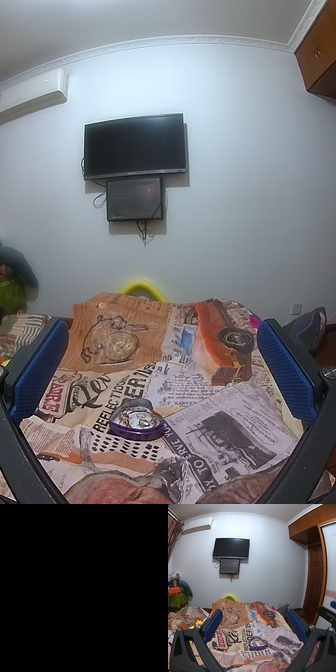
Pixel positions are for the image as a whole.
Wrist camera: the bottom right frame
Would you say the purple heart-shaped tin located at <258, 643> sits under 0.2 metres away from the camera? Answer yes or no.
No.
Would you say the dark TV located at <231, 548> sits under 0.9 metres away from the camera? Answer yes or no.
No.
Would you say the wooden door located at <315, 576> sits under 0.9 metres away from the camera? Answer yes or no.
No.
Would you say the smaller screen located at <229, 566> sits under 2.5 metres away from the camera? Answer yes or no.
Yes.
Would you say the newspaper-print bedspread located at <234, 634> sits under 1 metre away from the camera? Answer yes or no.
Yes.
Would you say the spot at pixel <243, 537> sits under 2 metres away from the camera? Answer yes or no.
Yes.
